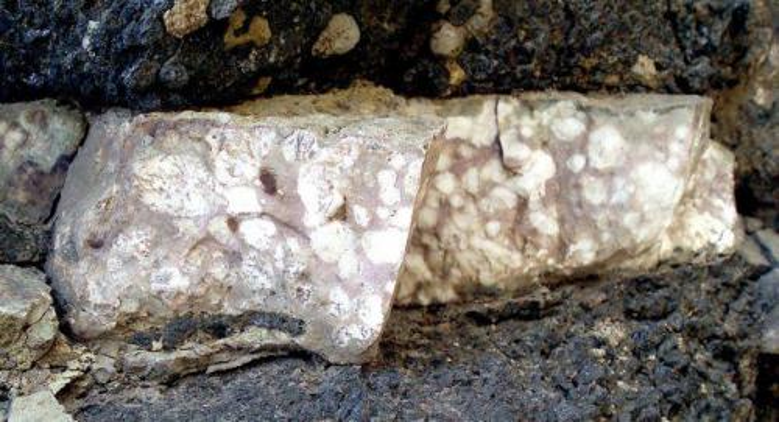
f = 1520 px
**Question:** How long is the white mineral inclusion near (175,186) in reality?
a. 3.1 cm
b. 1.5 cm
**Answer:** a

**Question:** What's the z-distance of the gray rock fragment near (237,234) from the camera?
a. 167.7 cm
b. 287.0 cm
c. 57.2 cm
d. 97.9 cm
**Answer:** c

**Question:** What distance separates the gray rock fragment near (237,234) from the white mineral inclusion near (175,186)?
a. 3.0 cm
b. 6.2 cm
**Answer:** a

